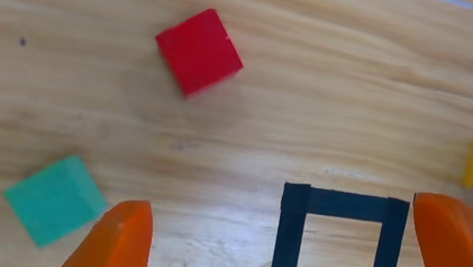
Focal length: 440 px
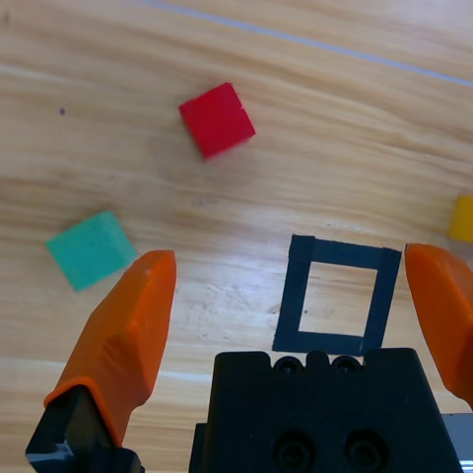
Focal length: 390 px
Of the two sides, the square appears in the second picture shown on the left.
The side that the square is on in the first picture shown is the left.
